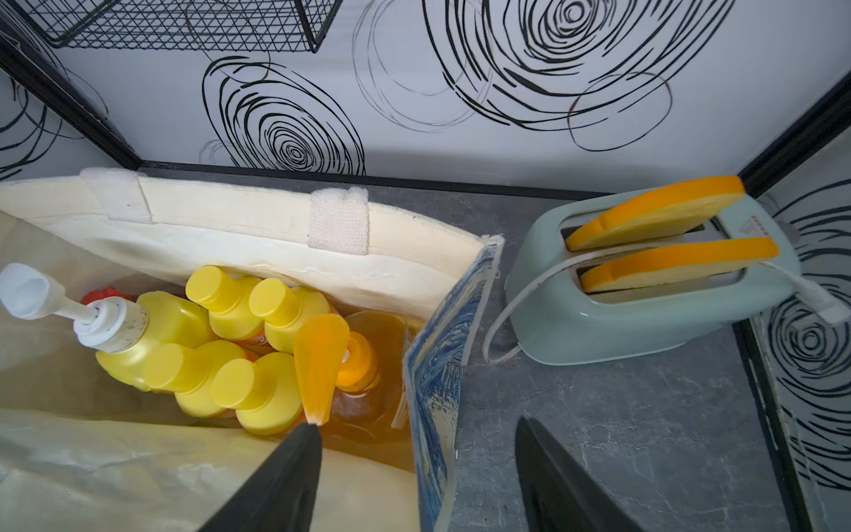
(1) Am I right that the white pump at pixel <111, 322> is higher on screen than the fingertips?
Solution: Yes.
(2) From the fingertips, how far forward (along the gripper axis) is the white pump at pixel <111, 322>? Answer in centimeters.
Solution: 10.7cm.
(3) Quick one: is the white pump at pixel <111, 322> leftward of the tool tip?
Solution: Yes.
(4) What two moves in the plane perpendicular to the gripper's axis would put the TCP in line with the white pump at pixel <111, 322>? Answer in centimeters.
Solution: Left: 21.8cm / down: 4.0cm.
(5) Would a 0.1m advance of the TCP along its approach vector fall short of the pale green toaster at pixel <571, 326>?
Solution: Yes.
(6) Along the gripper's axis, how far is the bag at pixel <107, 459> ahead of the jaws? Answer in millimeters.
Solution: 49mm.
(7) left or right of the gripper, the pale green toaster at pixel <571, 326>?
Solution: Right.
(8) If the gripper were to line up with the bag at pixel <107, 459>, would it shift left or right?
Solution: Left.
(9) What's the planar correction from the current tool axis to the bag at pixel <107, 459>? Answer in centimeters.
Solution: Left: 18.9cm / down: 9.2cm.
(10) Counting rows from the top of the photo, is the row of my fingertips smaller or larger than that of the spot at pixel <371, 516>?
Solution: Smaller.
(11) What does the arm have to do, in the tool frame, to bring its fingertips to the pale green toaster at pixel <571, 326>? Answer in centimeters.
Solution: Right: 14.1cm / down: 8.2cm / forward: 16.0cm.
